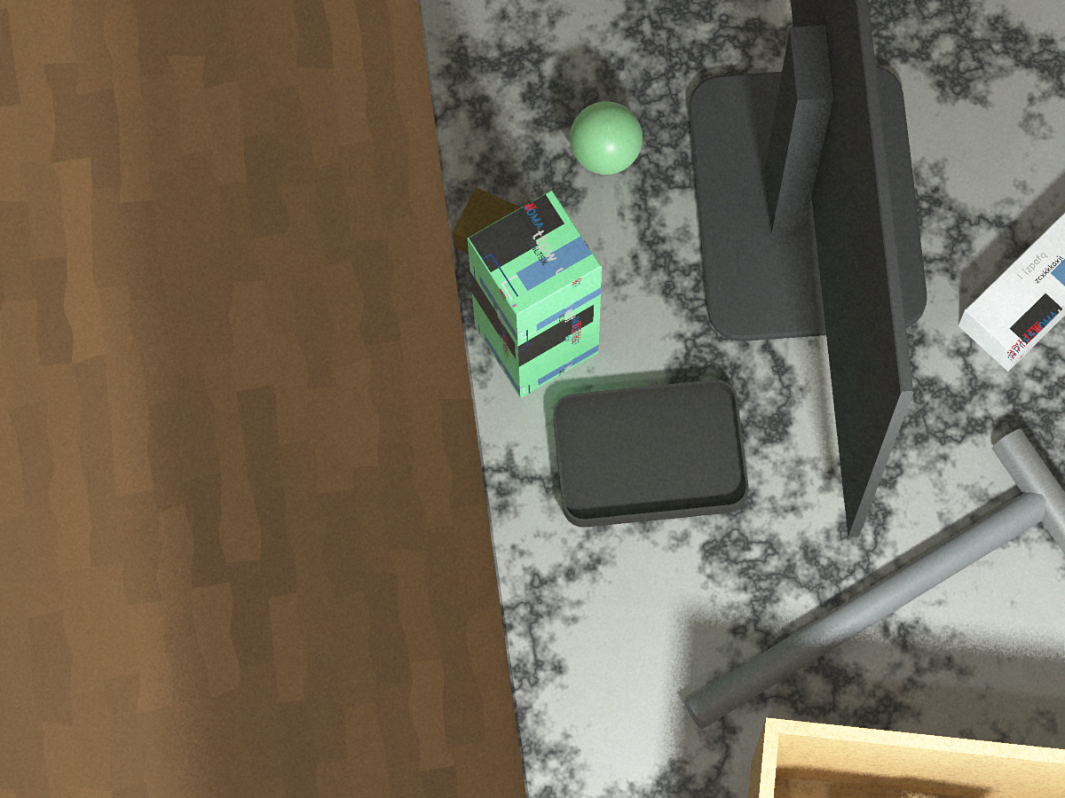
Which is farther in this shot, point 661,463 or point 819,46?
point 661,463

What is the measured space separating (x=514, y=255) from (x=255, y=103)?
1166 millimetres

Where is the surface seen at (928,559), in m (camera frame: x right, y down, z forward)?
(0.296, 0.120, 2.236)

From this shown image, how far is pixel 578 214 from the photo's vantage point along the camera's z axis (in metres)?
2.345

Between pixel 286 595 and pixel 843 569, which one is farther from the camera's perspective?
pixel 286 595

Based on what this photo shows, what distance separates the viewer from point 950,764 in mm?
2092

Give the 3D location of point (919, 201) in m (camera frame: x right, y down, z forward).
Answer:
(0.303, -0.155, 2.345)

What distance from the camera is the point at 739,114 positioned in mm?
2358

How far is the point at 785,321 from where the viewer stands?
2.307 metres

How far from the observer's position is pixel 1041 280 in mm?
2283

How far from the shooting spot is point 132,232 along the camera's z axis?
3190mm

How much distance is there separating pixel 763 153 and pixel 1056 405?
30.1cm

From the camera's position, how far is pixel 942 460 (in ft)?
7.491

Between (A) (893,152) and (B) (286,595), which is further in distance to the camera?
(B) (286,595)

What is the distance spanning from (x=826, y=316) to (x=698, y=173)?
7.44 inches

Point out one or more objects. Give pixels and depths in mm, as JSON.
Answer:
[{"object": "tray", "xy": [650, 453], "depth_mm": 2284}, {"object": "monitor", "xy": [817, 222], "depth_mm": 2237}]

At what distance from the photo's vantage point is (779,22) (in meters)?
2.391

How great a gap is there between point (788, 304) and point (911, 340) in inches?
3.88
